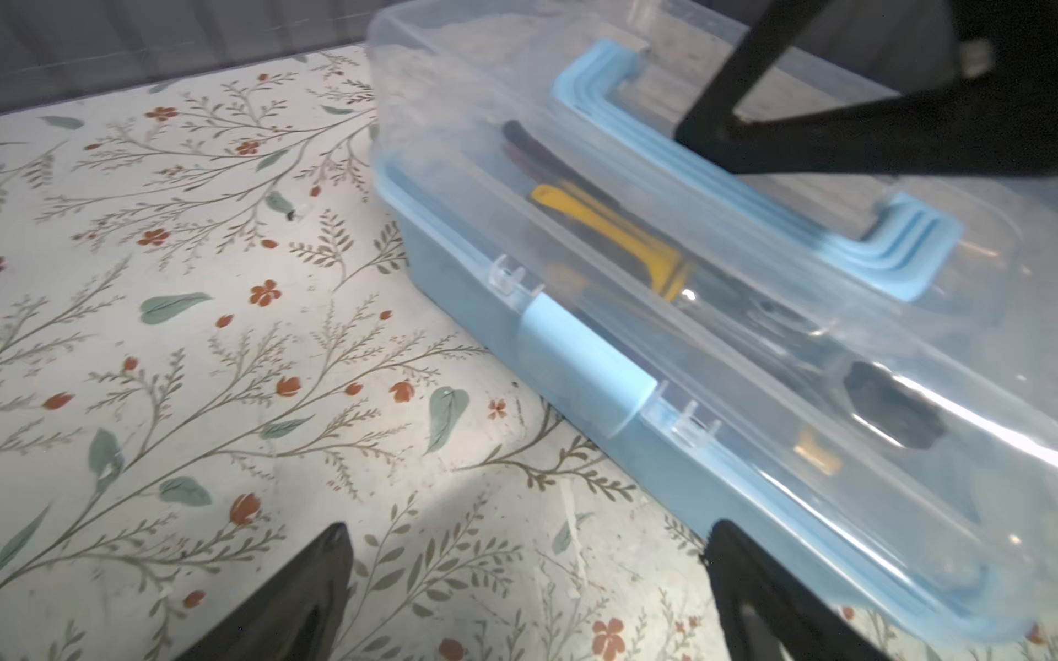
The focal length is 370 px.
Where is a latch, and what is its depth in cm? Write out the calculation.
Pixel: (584, 367)
Edge pixels: (520, 322), (636, 414)
Size in the image = sqrt((636 - 520)^2 + (414 - 322)^2) = 148 px
Real size ≈ 4.9 cm
Distance = focal length * real size / size in the image = 370 * 4.9 / 148 = 12.3 cm
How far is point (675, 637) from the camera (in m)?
0.15
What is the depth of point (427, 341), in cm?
21.0
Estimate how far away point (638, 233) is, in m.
0.12
